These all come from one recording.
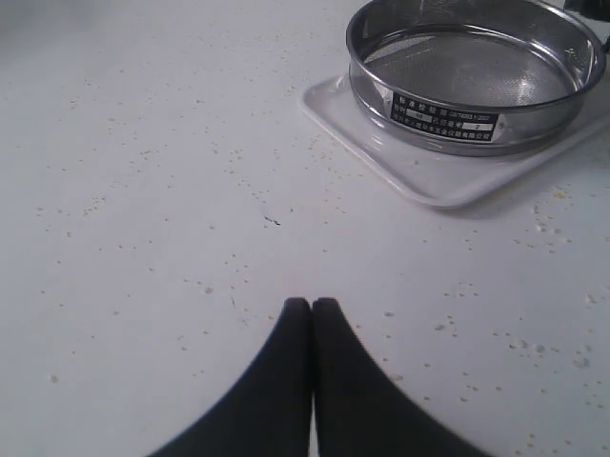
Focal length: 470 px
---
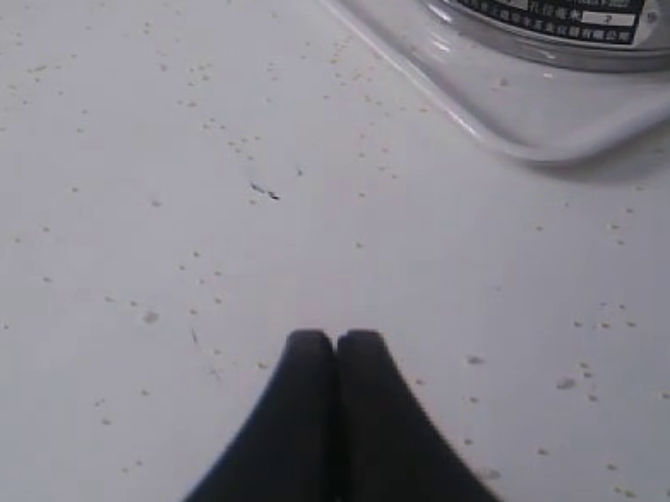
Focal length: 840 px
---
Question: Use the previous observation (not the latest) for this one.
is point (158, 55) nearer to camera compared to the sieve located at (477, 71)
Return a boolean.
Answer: false

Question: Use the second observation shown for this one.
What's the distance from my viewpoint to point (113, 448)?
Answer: It's about 9.7 inches away.

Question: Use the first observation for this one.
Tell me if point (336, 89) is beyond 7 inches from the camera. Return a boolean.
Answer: true

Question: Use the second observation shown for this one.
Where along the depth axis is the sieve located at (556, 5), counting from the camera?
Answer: About 13.0 inches.

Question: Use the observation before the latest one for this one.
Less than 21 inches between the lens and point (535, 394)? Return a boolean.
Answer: true

